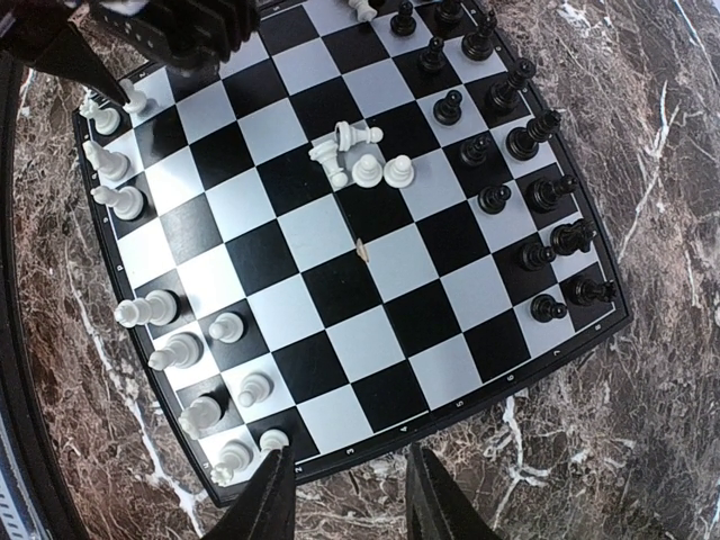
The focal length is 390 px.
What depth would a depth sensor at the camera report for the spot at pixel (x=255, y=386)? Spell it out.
Nineteen centimetres
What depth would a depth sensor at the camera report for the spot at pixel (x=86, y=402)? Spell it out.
Twenty-one centimetres
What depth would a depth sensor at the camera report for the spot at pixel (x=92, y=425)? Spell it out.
Twenty-one centimetres
